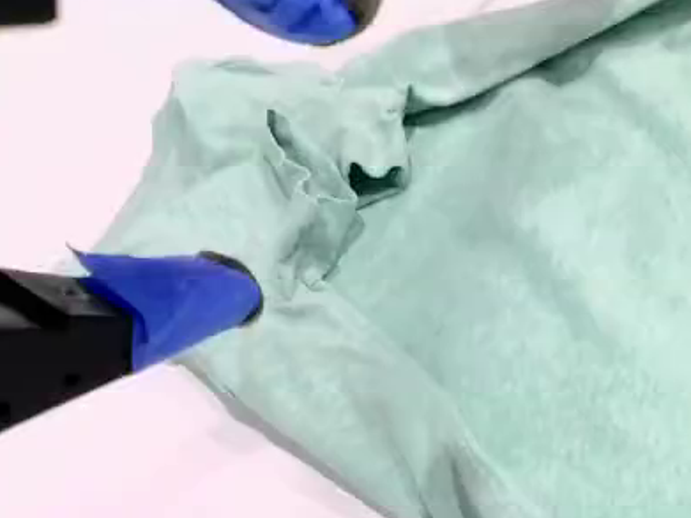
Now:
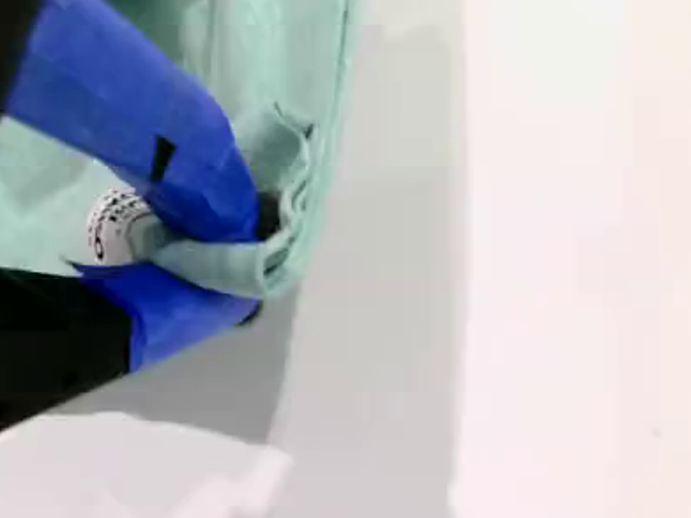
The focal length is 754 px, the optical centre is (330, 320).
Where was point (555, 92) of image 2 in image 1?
out of view
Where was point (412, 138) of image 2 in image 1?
out of view
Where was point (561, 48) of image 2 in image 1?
out of view
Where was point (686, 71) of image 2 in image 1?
out of view
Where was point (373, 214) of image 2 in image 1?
out of view
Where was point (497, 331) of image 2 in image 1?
out of view
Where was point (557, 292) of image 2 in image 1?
out of view
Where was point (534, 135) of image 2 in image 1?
out of view
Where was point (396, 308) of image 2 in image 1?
out of view
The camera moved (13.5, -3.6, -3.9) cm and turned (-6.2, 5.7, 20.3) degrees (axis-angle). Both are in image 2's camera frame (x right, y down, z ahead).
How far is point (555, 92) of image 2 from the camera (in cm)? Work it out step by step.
Match in image 1: out of view, so can't triangulate
Depth ≈ 14.1 cm
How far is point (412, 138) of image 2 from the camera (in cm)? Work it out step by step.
Match in image 1: out of view, so can't triangulate
Depth ≈ 15.6 cm
